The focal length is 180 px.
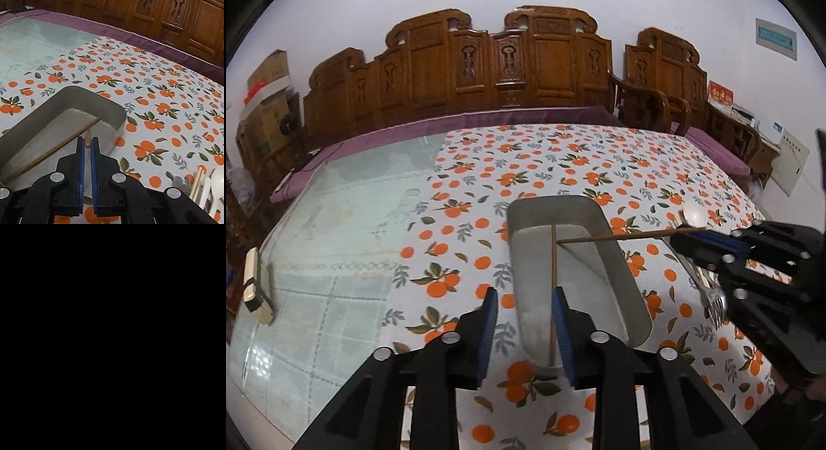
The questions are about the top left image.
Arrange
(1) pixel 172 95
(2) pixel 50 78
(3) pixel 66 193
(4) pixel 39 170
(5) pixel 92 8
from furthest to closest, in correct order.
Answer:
(5) pixel 92 8 > (1) pixel 172 95 > (2) pixel 50 78 > (4) pixel 39 170 > (3) pixel 66 193

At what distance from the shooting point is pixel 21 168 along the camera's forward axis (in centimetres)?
22.6

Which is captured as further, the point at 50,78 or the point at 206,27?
the point at 206,27

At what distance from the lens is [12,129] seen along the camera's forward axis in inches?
8.32

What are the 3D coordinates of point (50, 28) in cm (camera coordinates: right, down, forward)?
(-27.1, -37.9, 69.6)

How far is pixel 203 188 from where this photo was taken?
0.775ft

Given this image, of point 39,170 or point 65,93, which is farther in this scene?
point 65,93

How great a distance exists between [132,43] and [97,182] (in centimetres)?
104.8

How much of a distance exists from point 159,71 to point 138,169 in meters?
0.364

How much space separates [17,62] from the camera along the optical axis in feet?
1.457

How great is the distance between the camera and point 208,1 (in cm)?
92.8

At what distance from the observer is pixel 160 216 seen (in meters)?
0.070

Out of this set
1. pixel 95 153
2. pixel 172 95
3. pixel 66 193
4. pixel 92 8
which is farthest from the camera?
pixel 92 8

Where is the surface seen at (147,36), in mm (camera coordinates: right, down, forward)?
(276, -546, 1200)

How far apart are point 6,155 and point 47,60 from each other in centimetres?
34.1

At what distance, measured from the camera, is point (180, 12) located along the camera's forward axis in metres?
1.043

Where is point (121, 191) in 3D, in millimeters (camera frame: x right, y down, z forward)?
(5, 38, 78)

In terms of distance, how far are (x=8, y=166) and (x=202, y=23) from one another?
1324 mm

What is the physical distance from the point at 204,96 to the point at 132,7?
3.297 feet

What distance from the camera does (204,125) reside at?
1.265 feet

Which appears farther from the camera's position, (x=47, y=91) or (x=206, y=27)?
(x=206, y=27)

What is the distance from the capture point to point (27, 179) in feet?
0.704

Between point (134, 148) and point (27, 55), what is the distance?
0.429 meters
